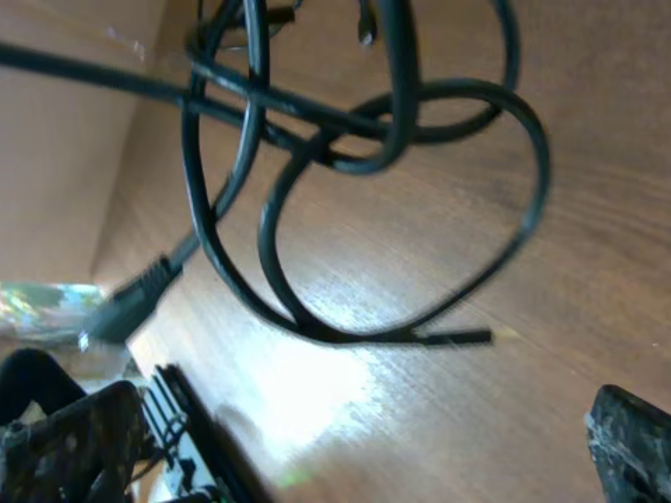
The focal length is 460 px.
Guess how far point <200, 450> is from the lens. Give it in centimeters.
44.4 cm

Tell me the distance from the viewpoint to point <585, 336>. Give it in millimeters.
226 mm

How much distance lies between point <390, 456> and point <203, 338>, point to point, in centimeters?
27.3 cm

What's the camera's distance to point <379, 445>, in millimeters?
316 mm

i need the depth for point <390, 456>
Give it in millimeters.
308 mm

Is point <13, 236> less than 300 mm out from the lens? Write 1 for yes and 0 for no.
0

